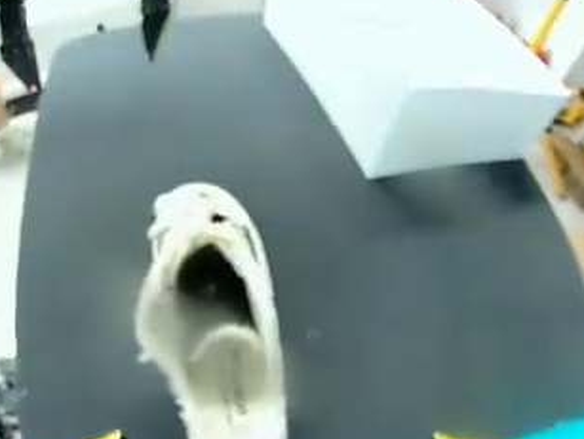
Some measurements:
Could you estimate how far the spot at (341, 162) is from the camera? Approximately 47.3 centimetres
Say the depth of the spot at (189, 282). Approximately 29.8 centimetres
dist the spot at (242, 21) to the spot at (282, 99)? Approximately 23.3 centimetres
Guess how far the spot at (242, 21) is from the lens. Approximately 64.4 centimetres
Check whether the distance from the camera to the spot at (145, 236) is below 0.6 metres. Yep
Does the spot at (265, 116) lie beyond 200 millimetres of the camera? Yep
